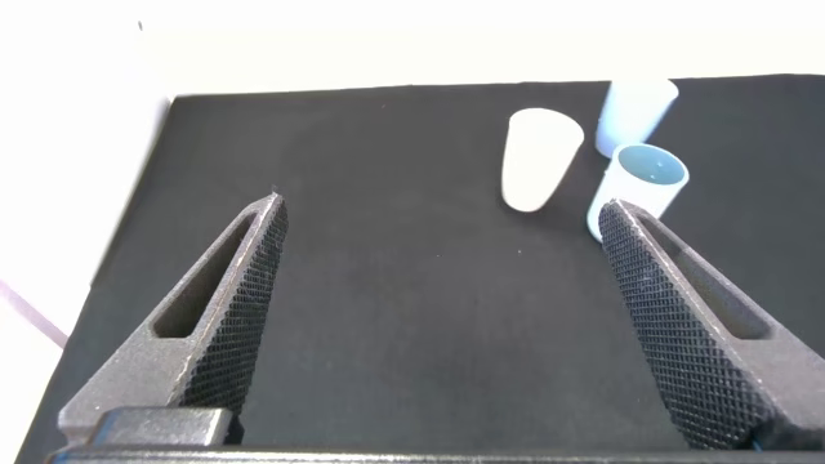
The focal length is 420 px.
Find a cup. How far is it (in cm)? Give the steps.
Position in the image: (640, 98)
Edges: (606, 97), (654, 129)
Span in the image = √((654 − 606)² + (129 − 97)²) = 58 px
Actual span ≈ 7.4 cm
Depth = focal length × actual span / span in the image = 420 × 7.4 / 58 = 53.6 cm
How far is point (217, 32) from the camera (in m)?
0.612
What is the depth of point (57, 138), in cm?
40.3
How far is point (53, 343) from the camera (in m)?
0.413
